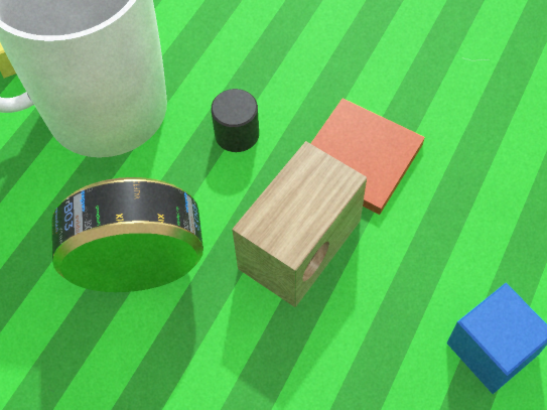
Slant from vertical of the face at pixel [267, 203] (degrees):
90
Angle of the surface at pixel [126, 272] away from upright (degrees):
0
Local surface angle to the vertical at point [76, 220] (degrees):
59
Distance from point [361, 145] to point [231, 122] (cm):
9
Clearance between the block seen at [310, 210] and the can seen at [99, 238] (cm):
2
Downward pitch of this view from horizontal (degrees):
61
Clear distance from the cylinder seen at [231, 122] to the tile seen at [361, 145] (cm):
3
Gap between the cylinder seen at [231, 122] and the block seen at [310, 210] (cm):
5
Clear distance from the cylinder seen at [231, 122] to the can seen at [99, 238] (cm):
6
